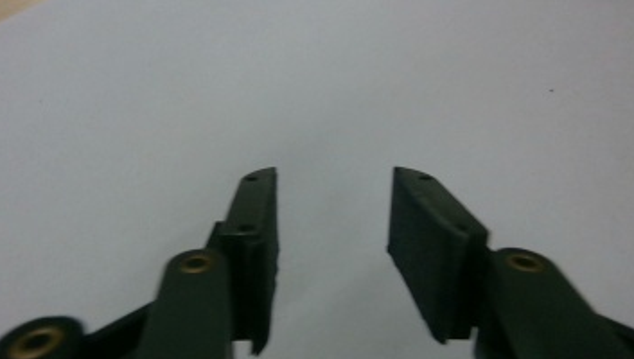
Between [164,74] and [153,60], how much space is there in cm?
1.7

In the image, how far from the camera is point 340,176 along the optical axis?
18.5 cm

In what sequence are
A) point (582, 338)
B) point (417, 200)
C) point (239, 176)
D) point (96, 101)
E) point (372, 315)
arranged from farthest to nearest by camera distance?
1. point (96, 101)
2. point (239, 176)
3. point (372, 315)
4. point (417, 200)
5. point (582, 338)

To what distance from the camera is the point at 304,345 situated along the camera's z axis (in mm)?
150

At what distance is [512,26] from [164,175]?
207 mm

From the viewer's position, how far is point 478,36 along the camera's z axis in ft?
0.717

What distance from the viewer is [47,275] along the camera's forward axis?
175 mm

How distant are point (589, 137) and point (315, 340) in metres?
0.151

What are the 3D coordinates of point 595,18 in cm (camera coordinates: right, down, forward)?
(15.1, -8.8, 21.4)

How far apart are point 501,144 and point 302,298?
11.5cm

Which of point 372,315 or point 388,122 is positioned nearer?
point 372,315

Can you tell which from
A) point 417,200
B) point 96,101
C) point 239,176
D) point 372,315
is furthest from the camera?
point 96,101

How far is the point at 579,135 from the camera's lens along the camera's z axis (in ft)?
0.592

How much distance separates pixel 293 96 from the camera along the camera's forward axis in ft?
0.697

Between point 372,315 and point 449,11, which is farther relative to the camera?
point 449,11

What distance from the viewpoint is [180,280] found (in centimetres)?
6.4

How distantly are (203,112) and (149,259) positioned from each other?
8.5cm

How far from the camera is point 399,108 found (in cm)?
20.0

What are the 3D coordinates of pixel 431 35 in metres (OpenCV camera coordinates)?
(0.066, -0.083, 0.223)

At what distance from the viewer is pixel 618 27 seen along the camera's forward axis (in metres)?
0.210

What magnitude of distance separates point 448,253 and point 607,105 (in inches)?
6.54

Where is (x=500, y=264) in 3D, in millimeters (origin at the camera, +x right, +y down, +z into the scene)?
(32, 15, 70)

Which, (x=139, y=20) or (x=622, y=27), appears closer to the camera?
(x=622, y=27)
